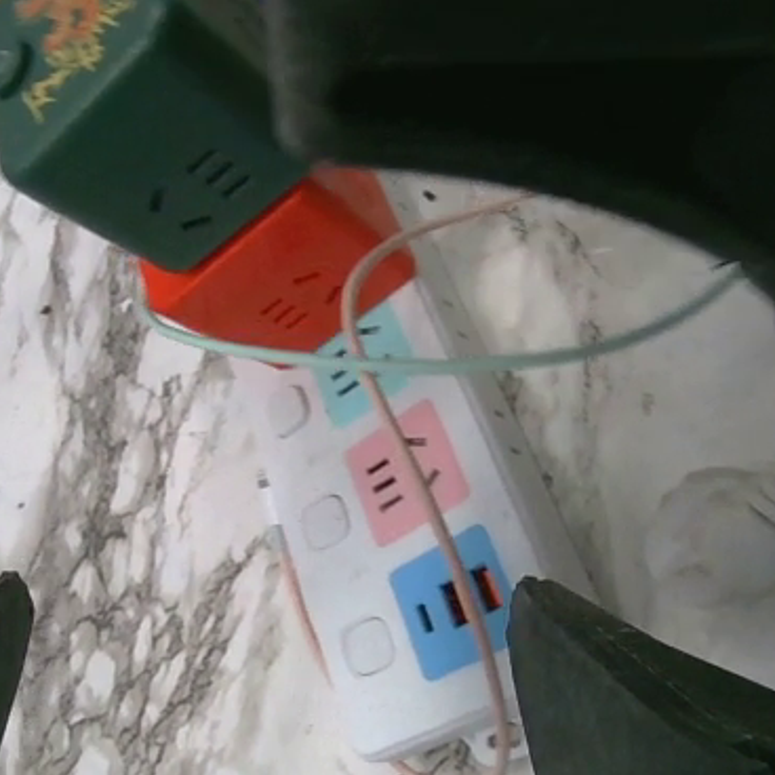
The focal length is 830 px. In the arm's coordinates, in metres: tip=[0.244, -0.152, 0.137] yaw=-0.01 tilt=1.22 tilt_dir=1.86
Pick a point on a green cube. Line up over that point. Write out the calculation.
Green cube: pixel (129, 114)
Spot straight below the gripper: (551, 636)
Offset right in the picture ≈ -0.023 m
Offset up in the picture ≈ 0.103 m
Picture right, in the arm's axes = (cos(yaw), sin(yaw)) = (cos(-0.01), sin(-0.01)) = (1.000, -0.010)
Picture up, in the arm's axes = (-sin(yaw), cos(yaw)) = (0.010, 1.000)
Move = offset right × picture right + offset up × picture up = -0.023 × (1.000, -0.010) + 0.103 × (0.010, 1.000) = (-0.022, 0.103) m
Goal = tip + move = (0.244, -0.152) + (-0.022, 0.103) = (0.222, -0.049) m
Length of the move = √((-0.022)² + 0.103²) = 0.105 m
Already lined up (within 0.02 m)? 0.105 ≥ 0.02, so no
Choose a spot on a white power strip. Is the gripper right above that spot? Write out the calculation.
White power strip: pixel (401, 656)
Spot straight below the gripper: (551, 636)
Offset right in the picture ≈ -0.033 m
Offset up in the picture ≈ -0.005 m
Picture right, in the arm's axes = (cos(yaw), sin(yaw)) = (cos(-0.01), sin(-0.01)) = (1.000, -0.010)
Picture up, in the arm's axes = (-sin(yaw), cos(yaw)) = (0.010, 1.000)
Move = offset right × picture right + offset up × picture up = -0.033 × (1.000, -0.010) + (-0.005) × (0.010, 1.000) = (-0.033, -0.005) m
Goal = tip + move = (0.244, -0.152) + (-0.033, -0.005) = (0.211, -0.157) m
Length of the move = √((-0.033)² + (-0.005)²) = 0.033 m
Lined up (within 0.02 m)? 0.033 ≥ 0.02, so no
